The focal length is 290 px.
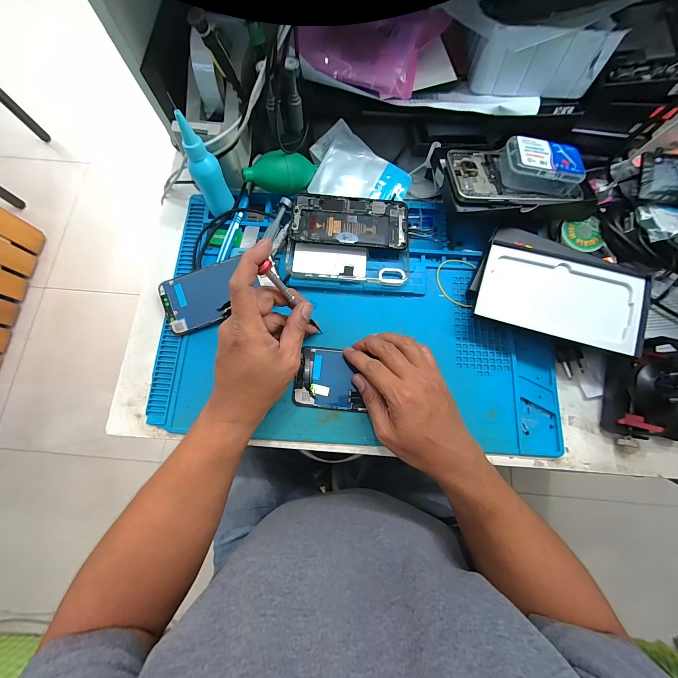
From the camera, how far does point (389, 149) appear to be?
432 millimetres

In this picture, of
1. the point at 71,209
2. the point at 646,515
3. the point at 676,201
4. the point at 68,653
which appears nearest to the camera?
the point at 68,653

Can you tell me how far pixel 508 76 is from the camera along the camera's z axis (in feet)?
1.095

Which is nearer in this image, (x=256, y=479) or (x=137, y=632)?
(x=137, y=632)

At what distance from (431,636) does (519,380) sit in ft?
0.870

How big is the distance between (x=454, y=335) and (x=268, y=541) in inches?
12.35

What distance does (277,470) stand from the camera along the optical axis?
50.0 centimetres

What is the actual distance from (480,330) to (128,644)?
45.2 cm

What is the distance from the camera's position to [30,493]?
1082 mm

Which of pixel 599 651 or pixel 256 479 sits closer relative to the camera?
pixel 599 651

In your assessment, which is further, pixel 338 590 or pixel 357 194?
pixel 357 194

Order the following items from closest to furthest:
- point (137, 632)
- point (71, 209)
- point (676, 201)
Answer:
point (137, 632), point (676, 201), point (71, 209)

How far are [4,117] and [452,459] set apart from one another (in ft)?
7.178

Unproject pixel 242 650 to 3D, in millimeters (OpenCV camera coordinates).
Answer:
(-64, 205, 193)

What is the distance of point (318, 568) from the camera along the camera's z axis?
266 millimetres

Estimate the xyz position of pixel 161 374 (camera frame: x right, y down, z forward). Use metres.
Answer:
(-0.215, 0.044, 0.355)

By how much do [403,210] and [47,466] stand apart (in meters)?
1.519

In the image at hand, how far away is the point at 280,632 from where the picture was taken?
20.6 centimetres

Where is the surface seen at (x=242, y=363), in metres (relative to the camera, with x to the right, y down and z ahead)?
(-0.086, 0.022, 0.261)

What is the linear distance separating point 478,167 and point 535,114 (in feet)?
0.290

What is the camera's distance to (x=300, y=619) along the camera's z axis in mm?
219

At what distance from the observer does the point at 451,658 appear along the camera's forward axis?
0.184 metres

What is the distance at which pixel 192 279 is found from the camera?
368mm
